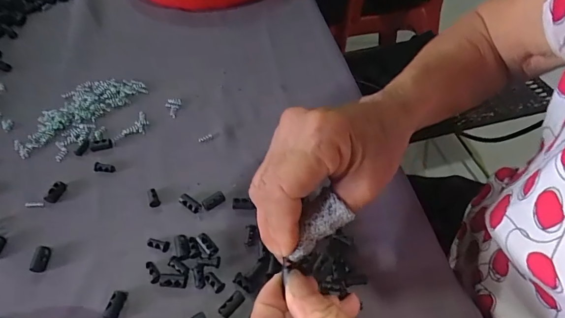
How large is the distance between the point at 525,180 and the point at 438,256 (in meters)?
0.080

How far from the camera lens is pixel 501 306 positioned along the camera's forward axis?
0.891 ft

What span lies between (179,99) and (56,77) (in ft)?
0.527

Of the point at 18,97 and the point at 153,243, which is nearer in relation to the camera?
the point at 153,243

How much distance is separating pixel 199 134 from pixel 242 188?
0.254ft

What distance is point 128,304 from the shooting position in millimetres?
268

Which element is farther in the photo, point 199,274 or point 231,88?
point 231,88

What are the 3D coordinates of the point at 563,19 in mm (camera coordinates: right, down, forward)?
(176, -88, 239)

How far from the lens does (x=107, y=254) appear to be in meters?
0.291

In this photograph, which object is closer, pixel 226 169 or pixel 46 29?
pixel 226 169

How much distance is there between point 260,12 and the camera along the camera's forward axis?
1.691ft

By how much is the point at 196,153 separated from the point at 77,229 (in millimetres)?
117

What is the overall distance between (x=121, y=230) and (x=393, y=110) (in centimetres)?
22.7

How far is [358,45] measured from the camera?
0.862 meters

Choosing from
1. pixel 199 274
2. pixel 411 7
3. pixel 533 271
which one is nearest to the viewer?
pixel 533 271

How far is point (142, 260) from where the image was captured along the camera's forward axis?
0.287 metres

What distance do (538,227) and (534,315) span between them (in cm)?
6.5

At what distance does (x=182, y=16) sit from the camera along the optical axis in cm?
50.3

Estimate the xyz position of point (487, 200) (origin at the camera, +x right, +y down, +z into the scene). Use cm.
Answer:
(20.2, 4.0, 37.4)

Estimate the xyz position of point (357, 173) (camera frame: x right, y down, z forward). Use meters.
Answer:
(0.041, 0.008, 0.211)

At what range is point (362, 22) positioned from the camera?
83.3 centimetres

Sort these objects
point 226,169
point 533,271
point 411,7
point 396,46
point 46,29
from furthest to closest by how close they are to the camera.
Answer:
point 411,7
point 396,46
point 46,29
point 226,169
point 533,271

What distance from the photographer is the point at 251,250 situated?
292mm
